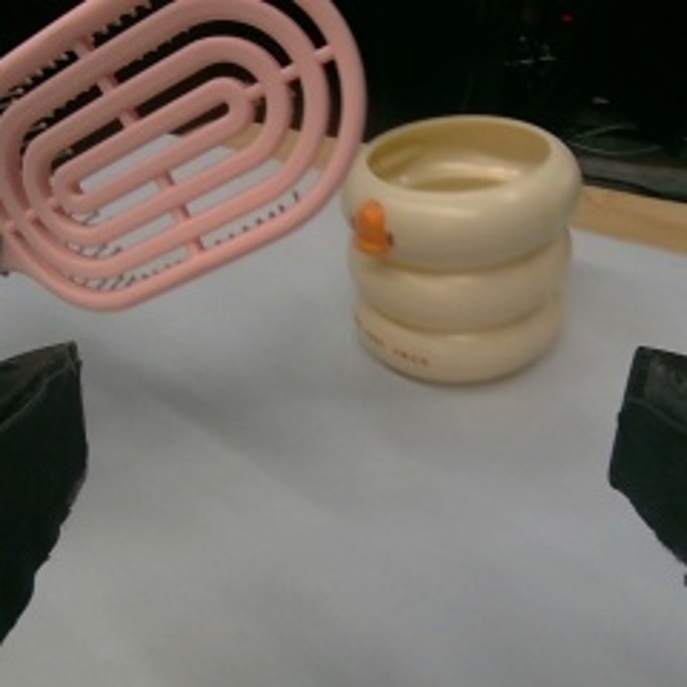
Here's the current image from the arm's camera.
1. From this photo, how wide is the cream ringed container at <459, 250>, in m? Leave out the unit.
0.092
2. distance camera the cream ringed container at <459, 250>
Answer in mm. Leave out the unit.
244
